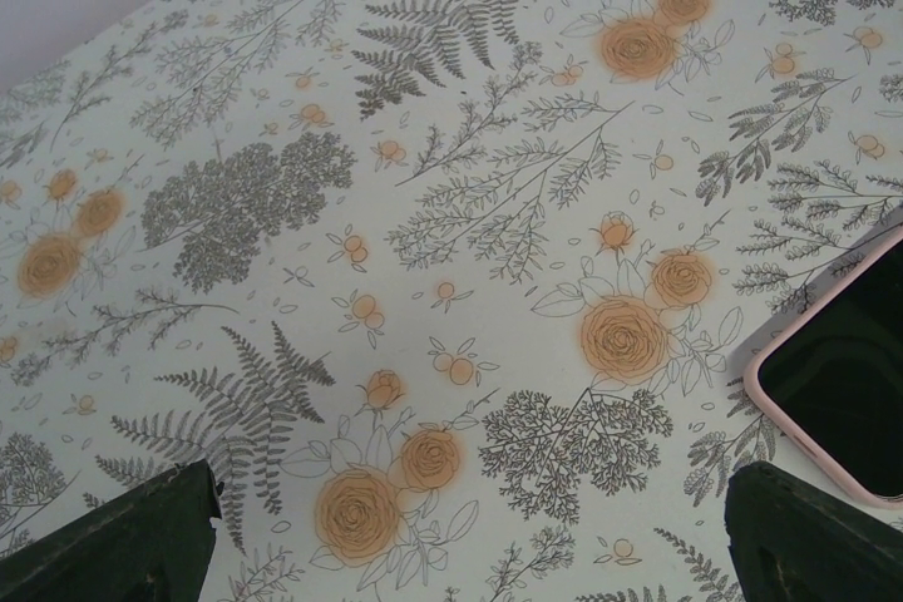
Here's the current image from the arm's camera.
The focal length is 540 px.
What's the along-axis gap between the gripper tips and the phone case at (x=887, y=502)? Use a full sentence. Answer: The approach-axis offset between the TCP and the phone case is 3.4 inches.
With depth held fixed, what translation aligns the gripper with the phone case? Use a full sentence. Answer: To line the gripper up with the phone case, it should move 6.4 inches to the right and 3.4 inches down.
